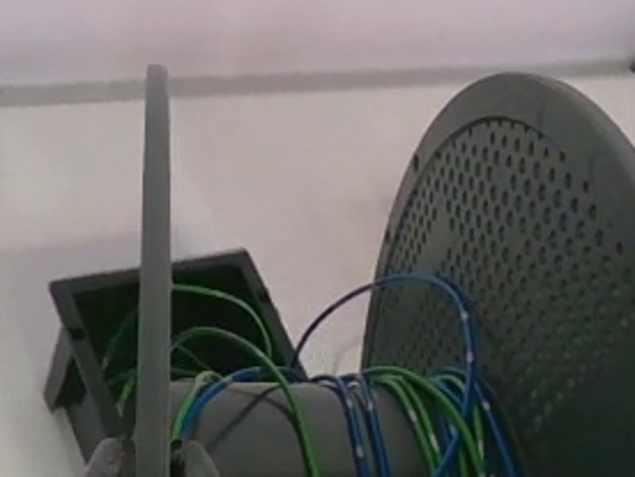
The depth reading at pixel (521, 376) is 6.5 inches.
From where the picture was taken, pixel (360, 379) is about 7.4 inches away.
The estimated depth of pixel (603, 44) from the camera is 38.7 inches.
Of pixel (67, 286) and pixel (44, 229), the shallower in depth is pixel (67, 286).
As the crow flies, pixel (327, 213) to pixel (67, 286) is 10.3 inches.
